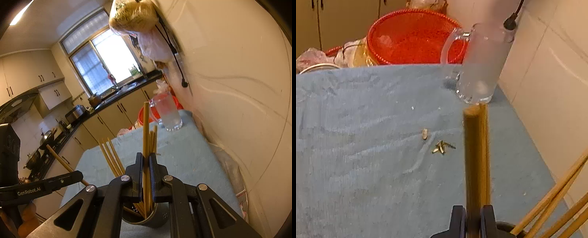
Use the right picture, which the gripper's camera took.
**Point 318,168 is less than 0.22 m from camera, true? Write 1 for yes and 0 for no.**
0

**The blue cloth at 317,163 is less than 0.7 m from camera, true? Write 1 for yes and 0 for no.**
1

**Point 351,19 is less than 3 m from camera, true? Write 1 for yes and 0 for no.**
1

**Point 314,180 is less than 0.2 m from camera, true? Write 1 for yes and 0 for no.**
0

